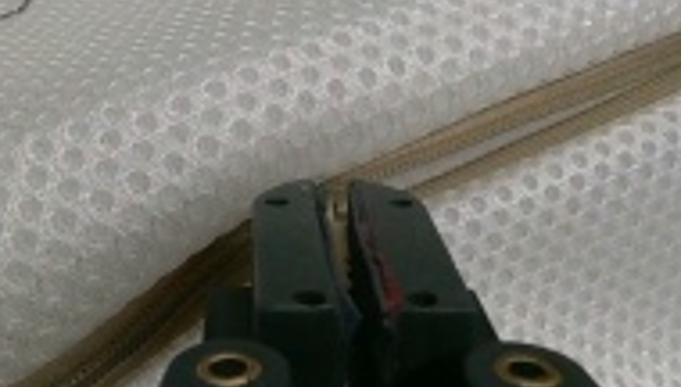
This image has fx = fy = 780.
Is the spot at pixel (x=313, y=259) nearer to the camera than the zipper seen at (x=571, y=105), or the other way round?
spot at pixel (x=313, y=259)
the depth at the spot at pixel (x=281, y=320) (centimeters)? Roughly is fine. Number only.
7
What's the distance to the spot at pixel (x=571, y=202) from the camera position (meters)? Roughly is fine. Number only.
0.13
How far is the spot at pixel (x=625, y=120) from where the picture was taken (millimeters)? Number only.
138
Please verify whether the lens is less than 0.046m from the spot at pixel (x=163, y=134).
nope
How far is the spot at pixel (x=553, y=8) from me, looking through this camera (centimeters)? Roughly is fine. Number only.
13
